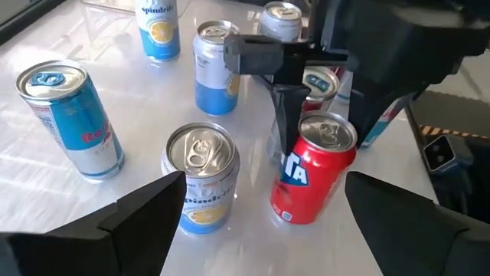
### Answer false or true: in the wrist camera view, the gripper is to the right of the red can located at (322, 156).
False

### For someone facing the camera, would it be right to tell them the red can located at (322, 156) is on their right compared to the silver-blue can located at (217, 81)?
No

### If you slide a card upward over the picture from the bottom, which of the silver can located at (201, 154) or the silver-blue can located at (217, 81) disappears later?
The silver-blue can

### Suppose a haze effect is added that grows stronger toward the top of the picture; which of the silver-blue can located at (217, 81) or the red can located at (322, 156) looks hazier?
The silver-blue can

